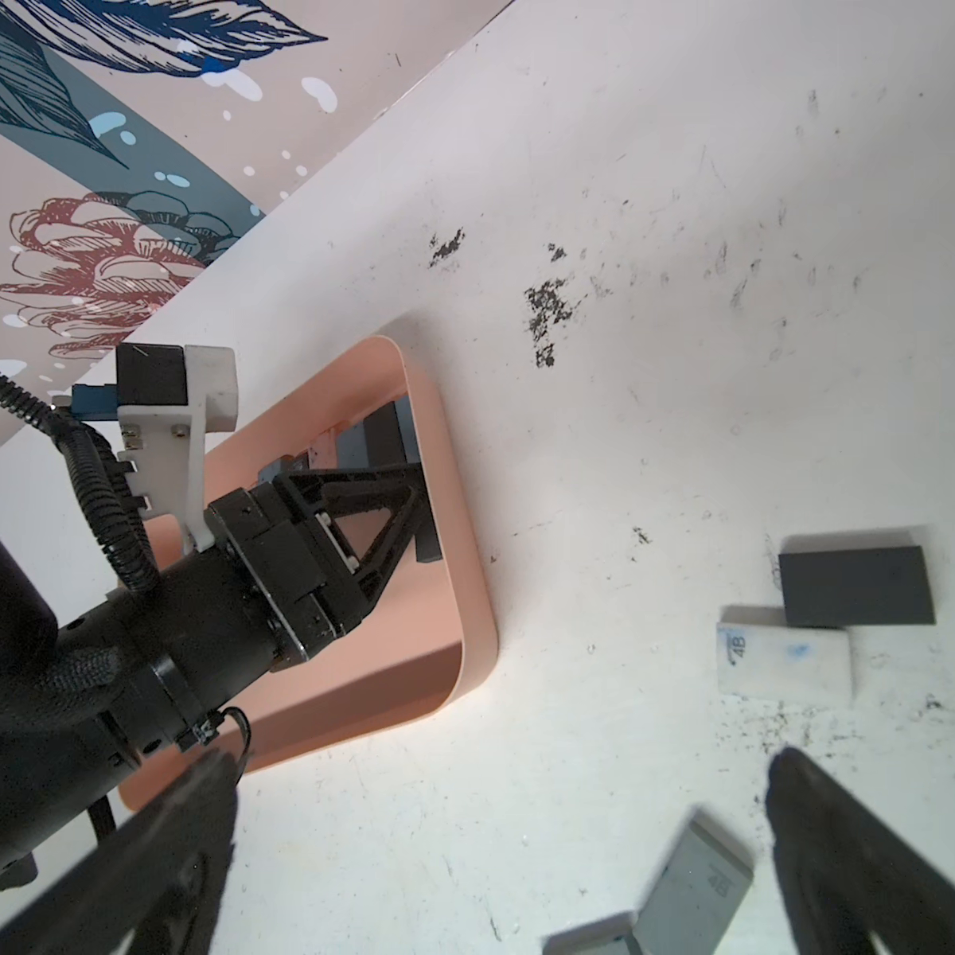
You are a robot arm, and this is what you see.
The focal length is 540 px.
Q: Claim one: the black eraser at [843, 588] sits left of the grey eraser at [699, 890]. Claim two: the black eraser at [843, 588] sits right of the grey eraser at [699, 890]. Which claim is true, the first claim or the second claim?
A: The second claim.
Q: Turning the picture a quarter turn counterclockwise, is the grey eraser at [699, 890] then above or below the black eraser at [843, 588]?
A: Below.
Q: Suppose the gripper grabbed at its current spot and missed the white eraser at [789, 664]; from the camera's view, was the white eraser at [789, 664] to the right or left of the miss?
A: Right.
